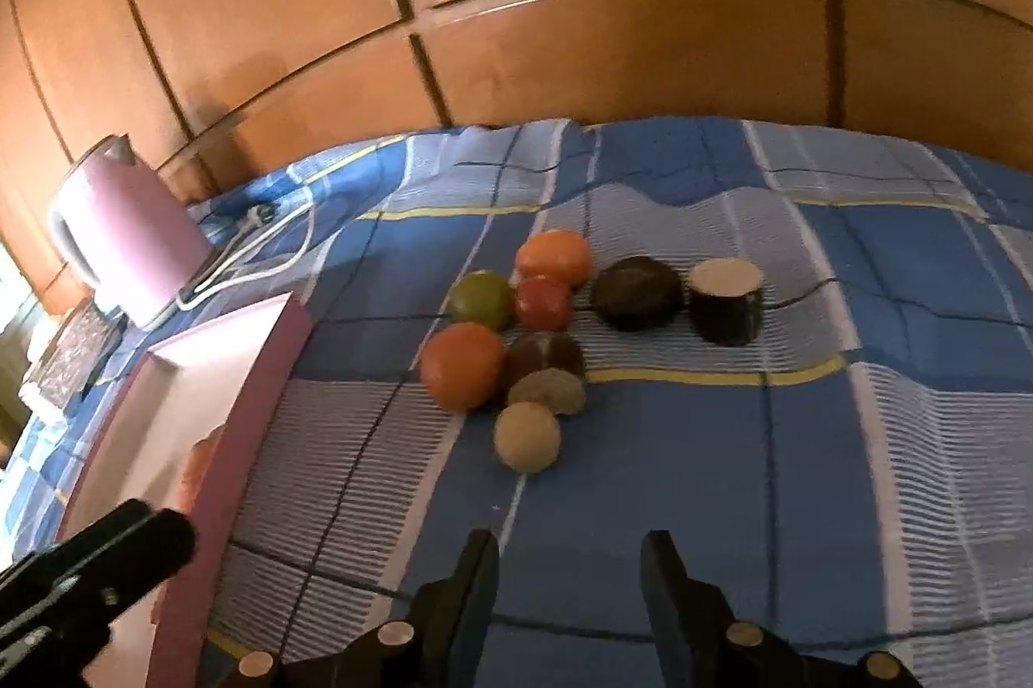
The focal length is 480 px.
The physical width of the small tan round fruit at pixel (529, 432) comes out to 1.0 inches.
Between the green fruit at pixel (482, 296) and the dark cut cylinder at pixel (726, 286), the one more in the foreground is the dark cut cylinder.
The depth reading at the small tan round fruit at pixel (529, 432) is 6.6 inches.
